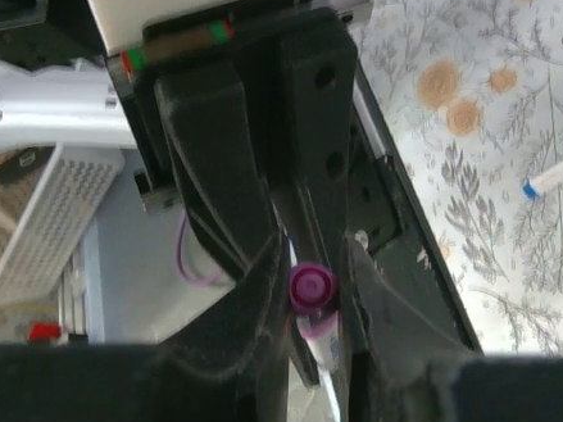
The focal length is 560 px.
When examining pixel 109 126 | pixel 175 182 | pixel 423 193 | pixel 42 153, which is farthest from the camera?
pixel 42 153

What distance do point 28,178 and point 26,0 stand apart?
0.551 meters

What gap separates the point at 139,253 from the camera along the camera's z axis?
0.716 meters

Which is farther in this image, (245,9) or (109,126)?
(109,126)

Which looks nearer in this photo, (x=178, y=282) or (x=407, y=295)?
(x=407, y=295)

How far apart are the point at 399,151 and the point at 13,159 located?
533mm

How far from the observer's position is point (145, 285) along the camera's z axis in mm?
691

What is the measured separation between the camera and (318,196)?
0.583ft

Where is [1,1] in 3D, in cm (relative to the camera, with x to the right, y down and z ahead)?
(-11.3, -8.5, 22.7)

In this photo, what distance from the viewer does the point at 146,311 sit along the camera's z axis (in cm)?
67.6

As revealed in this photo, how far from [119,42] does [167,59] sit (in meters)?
0.015

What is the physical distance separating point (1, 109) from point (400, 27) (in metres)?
0.327

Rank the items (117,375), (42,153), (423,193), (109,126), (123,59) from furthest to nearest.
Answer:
(42,153) → (423,193) → (109,126) → (123,59) → (117,375)

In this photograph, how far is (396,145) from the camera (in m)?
0.458

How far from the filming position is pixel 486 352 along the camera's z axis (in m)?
0.368

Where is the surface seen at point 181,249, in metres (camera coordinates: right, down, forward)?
(-0.113, 0.043, 0.648)

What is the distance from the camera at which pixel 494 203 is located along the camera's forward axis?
0.385 metres

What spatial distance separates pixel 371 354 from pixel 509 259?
1.085 feet

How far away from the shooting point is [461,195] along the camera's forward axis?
0.405m

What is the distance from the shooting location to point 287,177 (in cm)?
18.1

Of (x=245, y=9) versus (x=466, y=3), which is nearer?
(x=245, y=9)

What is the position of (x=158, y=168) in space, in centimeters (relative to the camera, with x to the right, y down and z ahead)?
(-4.5, -1.6, 20.8)

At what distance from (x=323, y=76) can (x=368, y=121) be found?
13.10 inches
